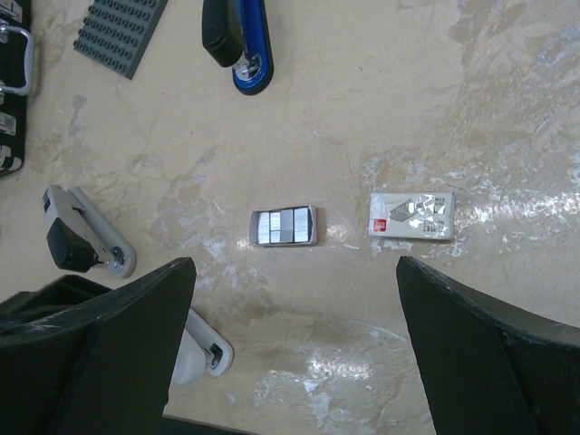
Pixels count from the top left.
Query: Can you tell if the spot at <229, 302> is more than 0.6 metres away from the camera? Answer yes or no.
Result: no
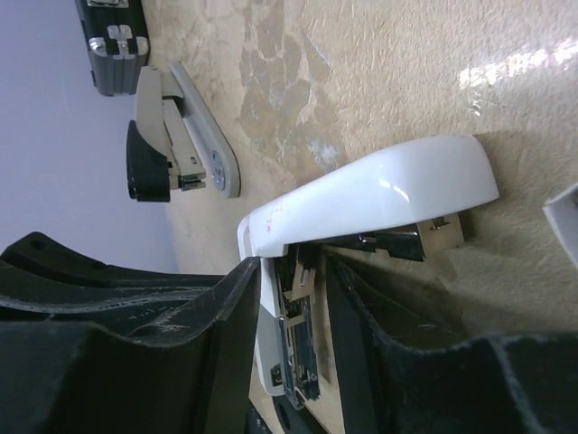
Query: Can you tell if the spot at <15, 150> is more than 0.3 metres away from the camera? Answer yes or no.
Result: yes
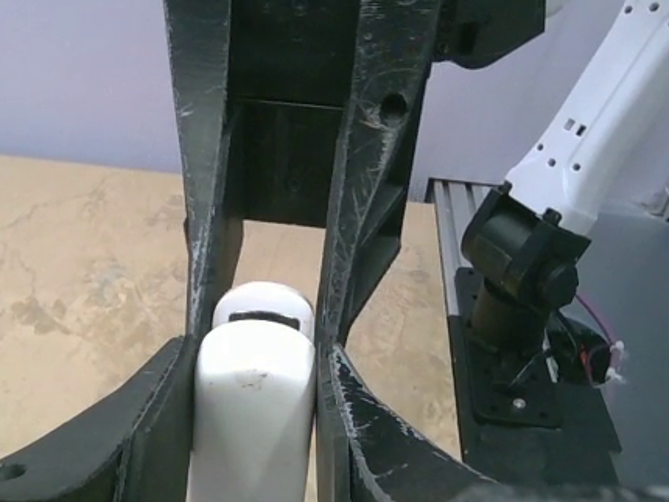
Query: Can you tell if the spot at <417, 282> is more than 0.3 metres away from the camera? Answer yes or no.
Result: yes
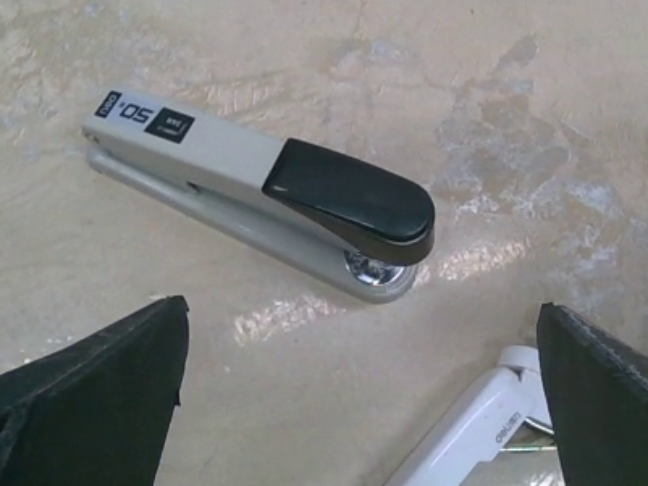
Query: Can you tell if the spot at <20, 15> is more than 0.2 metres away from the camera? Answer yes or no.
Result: yes
